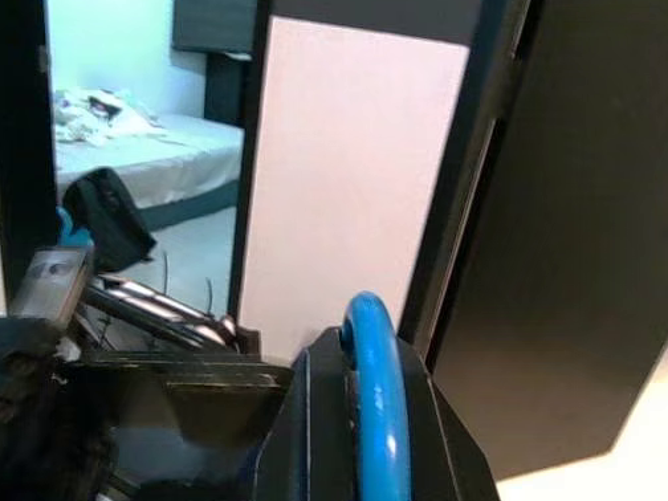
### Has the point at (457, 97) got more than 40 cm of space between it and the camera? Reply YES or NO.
YES

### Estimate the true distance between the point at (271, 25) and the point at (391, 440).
90.6 cm

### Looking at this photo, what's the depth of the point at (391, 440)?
6.5 cm

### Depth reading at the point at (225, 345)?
65.6 cm

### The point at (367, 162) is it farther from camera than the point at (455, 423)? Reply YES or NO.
YES

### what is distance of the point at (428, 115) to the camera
81.9 cm

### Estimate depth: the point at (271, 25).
87.5 cm

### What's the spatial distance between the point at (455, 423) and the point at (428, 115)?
78.4 cm

